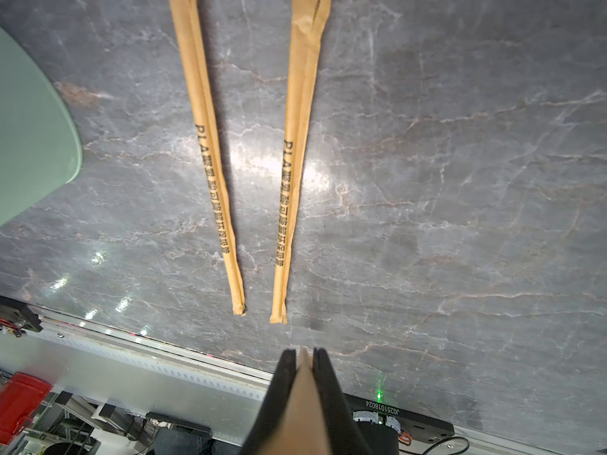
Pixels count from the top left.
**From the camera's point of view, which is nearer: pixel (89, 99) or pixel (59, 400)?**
Pixel (89, 99)

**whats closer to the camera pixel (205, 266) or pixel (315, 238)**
Pixel (315, 238)

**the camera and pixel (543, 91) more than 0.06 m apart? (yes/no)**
Yes

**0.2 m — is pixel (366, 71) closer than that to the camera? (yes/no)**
Yes

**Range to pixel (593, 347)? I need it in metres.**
About 0.188 m

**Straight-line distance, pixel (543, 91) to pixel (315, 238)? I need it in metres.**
About 0.124 m

